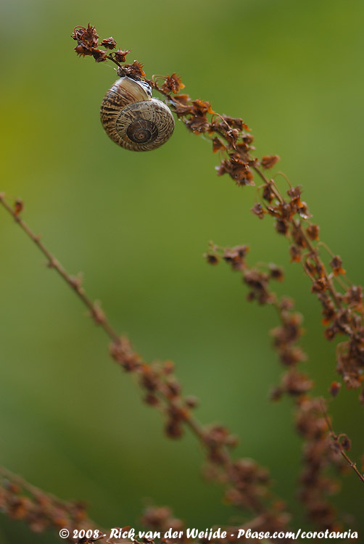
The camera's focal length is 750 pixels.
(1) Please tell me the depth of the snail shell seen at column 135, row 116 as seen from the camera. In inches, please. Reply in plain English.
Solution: Relative to the camera, the snail shell seen at column 135, row 116 sits at a depth of 7.7in.
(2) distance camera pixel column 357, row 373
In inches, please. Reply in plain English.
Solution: Along the camera's viewing axis, pixel column 357, row 373 is 7.2in out.
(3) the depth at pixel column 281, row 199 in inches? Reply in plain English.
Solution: Along the camera's viewing axis, pixel column 281, row 199 is 7.0in out.
